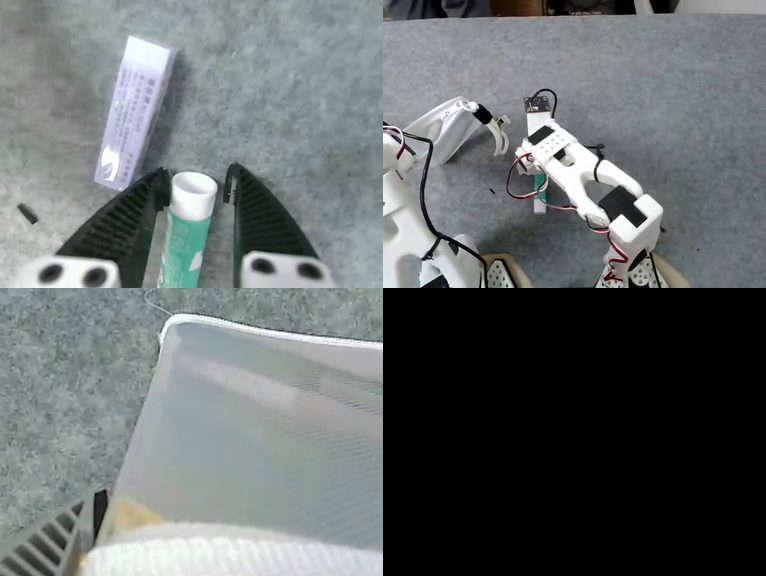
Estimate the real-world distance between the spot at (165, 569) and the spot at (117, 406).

7.8 in

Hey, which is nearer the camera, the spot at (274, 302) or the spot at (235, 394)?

the spot at (235, 394)

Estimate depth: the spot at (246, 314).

10.5 in

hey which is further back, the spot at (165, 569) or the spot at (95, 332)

the spot at (95, 332)

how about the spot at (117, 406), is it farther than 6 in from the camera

yep

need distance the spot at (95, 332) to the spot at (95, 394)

1.1 in

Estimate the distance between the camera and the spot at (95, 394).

10.4 in

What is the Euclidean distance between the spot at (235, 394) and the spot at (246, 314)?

3.3 in

